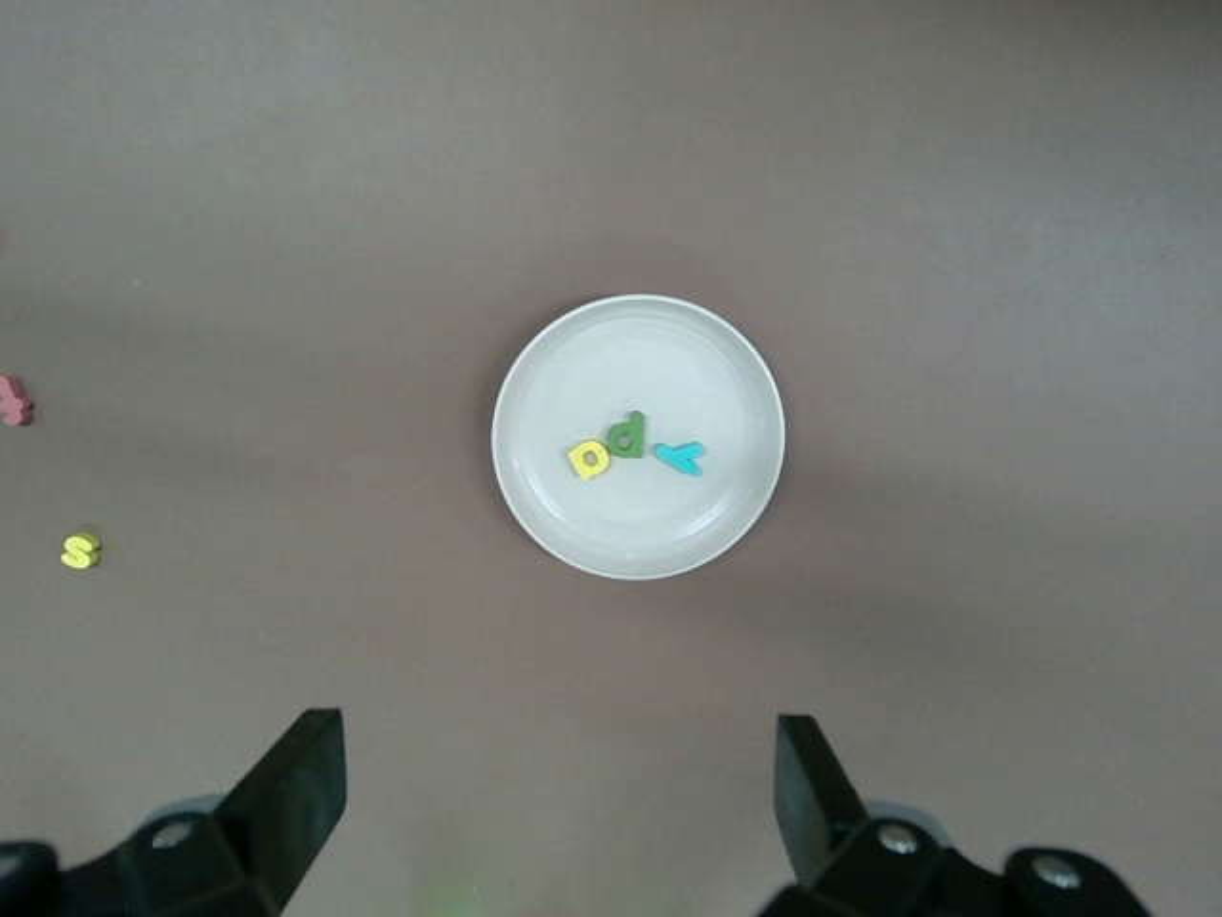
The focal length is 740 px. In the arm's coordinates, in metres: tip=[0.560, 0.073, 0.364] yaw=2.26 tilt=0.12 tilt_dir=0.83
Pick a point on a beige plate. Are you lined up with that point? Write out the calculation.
Beige plate: pixel (543, 375)
Spot straight below the gripper: (586, 425)
Error right in the picture ≈ -0.028 m
Error up in the picture ≈ 0.036 m
Picture right, in the arm's axes = (cos(yaw), sin(yaw)) = (cos(2.26), sin(2.26)) = (-0.636, 0.772)
Picture up, in the arm's axes = (-sin(yaw), cos(yaw)) = (-0.772, -0.636)
Move = error right × picture right + error up × picture up = -0.028 × (-0.636, 0.772) + 0.036 × (-0.772, -0.636) = (-0.010, -0.045) m
Goal = tip + move = (0.560, 0.073) + (-0.010, -0.045) = (0.550, 0.028) m
Distance to move = √((-0.010)² + (-0.045)²) = 0.046 m
Lined up (within 0.02 m)? 0.046 ≥ 0.02, so no
